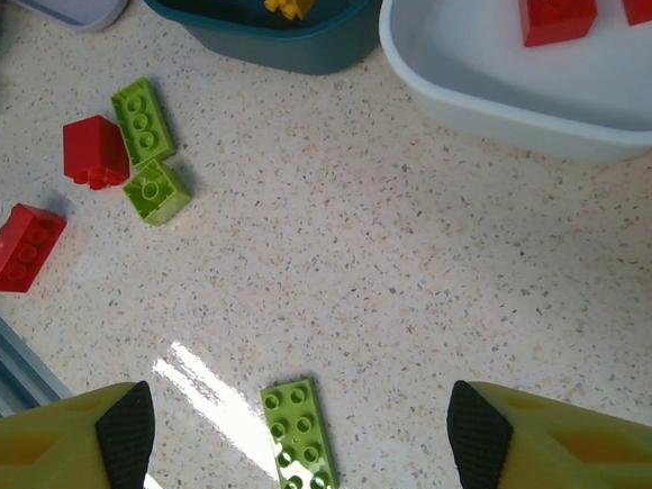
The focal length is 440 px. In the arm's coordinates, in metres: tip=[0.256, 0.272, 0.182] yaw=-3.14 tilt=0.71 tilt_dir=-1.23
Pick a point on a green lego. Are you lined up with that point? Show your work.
Green lego: at (304, 455)
Spot straight below the gripper: (381, 357)
Offset right in the image: about -0.044 m
Offset up in the image: about -0.054 m
Image right, in the arm's axes = (cos(yaw), sin(yaw)) = (cos(-3.14), sin(-3.14)) = (-1.000, -0.002)
Image up, in the arm's axes = (-sin(yaw), cos(yaw)) = (0.002, -1.000)
Move = offset right * image right + offset up * image up = -0.044 * (-1.000, -0.002) + (-0.054) * (0.002, -1.000) = (0.044, 0.054) m
Target = tip + move = (0.256, 0.272) + (0.044, 0.054) = (0.300, 0.326) m
Length of the move = sqrt(0.044^2 + 0.054^2) = 0.070 m
Lined up (within 0.02 m)? 0.070 >= 0.02, so no
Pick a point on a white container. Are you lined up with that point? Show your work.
White container: at (573, 100)
Spot straight below the gripper: (381, 357)
Offset right in the image: about 0.113 m
Offset up in the image: about 0.140 m
Image right, in the arm's axes = (cos(yaw), sin(yaw)) = (cos(-3.14), sin(-3.14)) = (-1.000, -0.002)
Image up, in the arm's axes = (-sin(yaw), cos(yaw)) = (0.002, -1.000)
Move = offset right * image right + offset up * image up = 0.113 * (-1.000, -0.002) + 0.140 * (0.002, -1.000) = (-0.113, -0.140) m
Target = tip + move = (0.256, 0.272) + (-0.113, -0.140) = (0.143, 0.132) m
Length of the move = sqrt((-0.113)^2 + (-0.140)^2) = 0.180 m
Lined up (within 0.02 m)? 0.180 >= 0.02, so no
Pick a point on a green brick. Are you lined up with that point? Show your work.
Green brick: at (155, 191)
Spot straight below the gripper: (381, 357)
Offset right in the image: about -0.148 m
Offset up in the image: about 0.109 m
Image right, in the arm's axes = (cos(yaw), sin(yaw)) = (cos(-3.14), sin(-3.14)) = (-1.000, -0.002)
Image up, in the arm's axes = (-sin(yaw), cos(yaw)) = (0.002, -1.000)
Move = offset right * image right + offset up * image up = -0.148 * (-1.000, -0.002) + 0.109 * (0.002, -1.000) = (0.148, -0.109) m
Target = tip + move = (0.256, 0.272) + (0.148, -0.109) = (0.404, 0.163) m
Length of the move = sqrt(0.148^2 + (-0.109)^2) = 0.184 m
Lined up (within 0.02 m)? 0.184 >= 0.02, so no
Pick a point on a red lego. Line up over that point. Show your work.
Red lego: at (18, 253)
Spot straight below the gripper: (381, 357)
Offset right in the image: about -0.252 m
Offset up in the image: about 0.070 m
Image right, in the arm's axes = (cos(yaw), sin(yaw)) = (cos(-3.14), sin(-3.14)) = (-1.000, -0.002)
Image up, in the arm's axes = (-sin(yaw), cos(yaw)) = (0.002, -1.000)
Move = offset right * image right + offset up * image up = -0.252 * (-1.000, -0.002) + 0.070 * (0.002, -1.000) = (0.252, -0.069) m
Target = tip + move = (0.256, 0.272) + (0.252, -0.069) = (0.508, 0.203) m
Length of the move = sqrt(0.252^2 + (-0.069)^2) = 0.261 m
Lined up before moving (within 0.02 m)? 0.261 >= 0.02, so no
